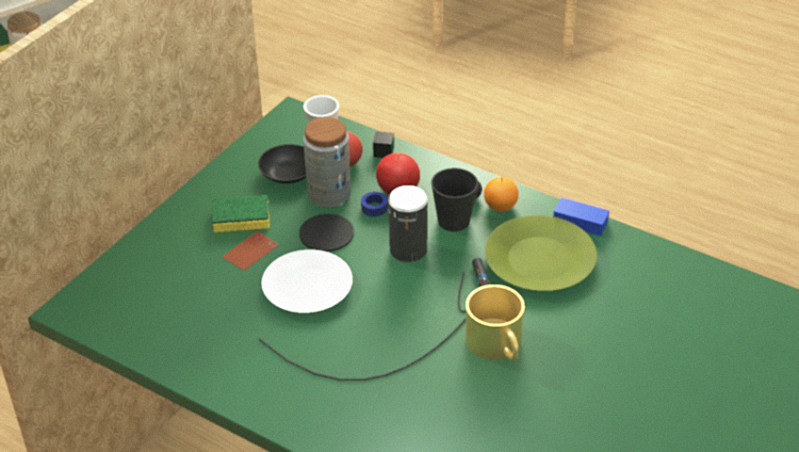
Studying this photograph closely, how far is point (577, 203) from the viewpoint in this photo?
2.37 meters

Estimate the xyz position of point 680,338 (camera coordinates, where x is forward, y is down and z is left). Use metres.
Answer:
(2.160, 0.182, -0.454)

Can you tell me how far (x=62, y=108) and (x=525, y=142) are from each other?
5.380ft

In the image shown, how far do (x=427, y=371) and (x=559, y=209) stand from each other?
1.411 feet

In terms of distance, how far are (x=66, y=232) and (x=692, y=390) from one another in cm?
110.2

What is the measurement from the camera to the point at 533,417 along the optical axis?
203.8cm

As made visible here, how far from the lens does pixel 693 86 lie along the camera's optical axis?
378.3cm

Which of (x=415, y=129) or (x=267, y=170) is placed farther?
(x=415, y=129)

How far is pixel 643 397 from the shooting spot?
2066 mm

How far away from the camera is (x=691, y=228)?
3.33 m

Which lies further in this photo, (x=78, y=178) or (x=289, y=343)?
(x=78, y=178)

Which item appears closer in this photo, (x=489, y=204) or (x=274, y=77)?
(x=489, y=204)

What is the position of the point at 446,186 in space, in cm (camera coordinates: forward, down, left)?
(236.9, -6.9, -8.3)

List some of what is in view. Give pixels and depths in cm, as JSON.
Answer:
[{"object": "bowl", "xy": [284, 164], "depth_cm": 250.3}, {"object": "card", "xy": [250, 250], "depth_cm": 232.7}]

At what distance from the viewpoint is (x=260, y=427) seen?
203.0 centimetres

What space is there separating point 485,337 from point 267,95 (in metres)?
1.83

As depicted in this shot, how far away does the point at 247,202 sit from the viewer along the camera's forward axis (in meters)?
2.38

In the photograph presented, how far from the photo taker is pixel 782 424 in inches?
79.65
